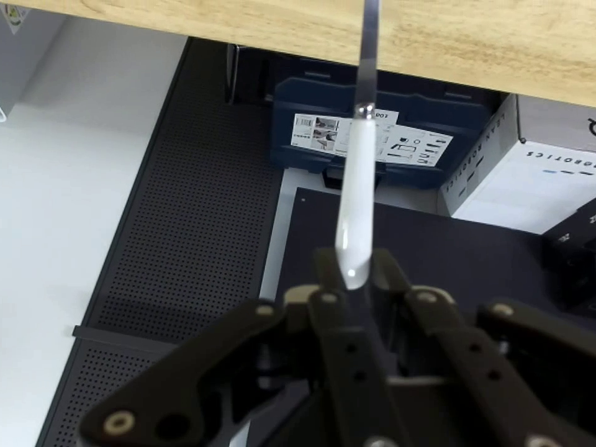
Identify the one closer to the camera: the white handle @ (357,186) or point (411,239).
white handle @ (357,186)
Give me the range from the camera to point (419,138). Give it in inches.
34.0
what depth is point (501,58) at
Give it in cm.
42.3
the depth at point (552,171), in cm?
77.5
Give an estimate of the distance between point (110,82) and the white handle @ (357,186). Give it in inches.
42.2
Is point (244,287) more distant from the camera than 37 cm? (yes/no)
Yes
